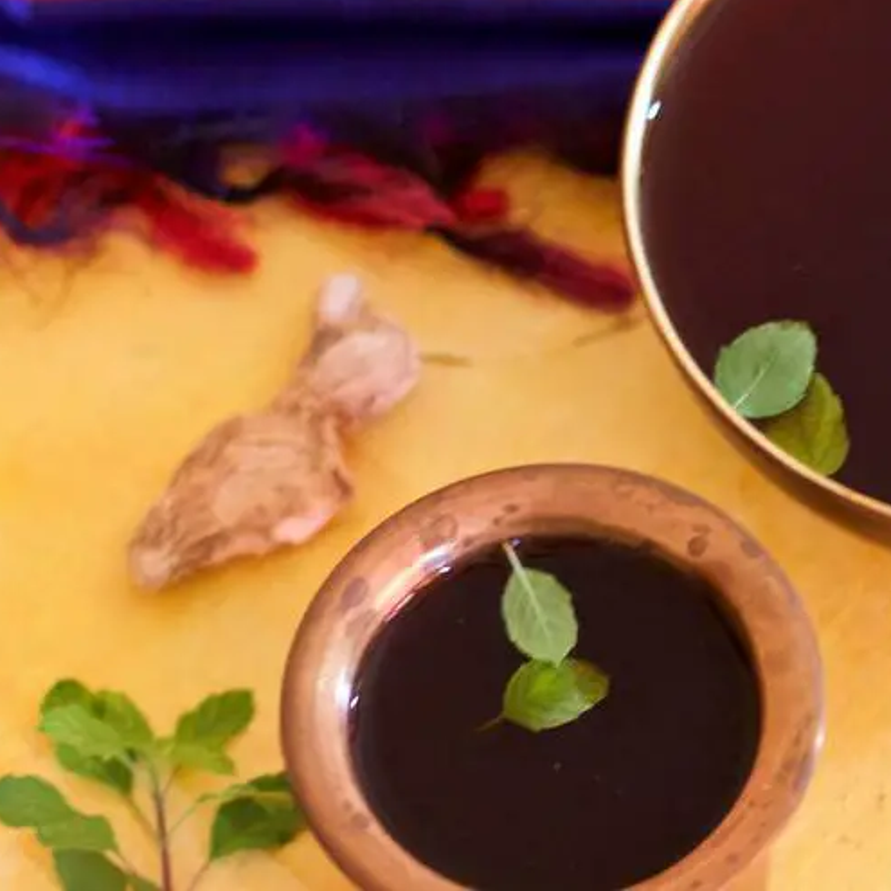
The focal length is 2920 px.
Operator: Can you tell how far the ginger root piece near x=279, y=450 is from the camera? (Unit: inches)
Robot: 19 inches
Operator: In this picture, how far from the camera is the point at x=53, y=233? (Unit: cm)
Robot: 52 centimeters
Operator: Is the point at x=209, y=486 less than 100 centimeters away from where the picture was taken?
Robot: yes
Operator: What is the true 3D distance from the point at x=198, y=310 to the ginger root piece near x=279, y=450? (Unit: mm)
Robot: 42 millimeters
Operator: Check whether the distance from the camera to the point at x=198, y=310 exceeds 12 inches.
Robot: yes
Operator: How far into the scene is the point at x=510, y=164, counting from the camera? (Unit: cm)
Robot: 53 centimeters
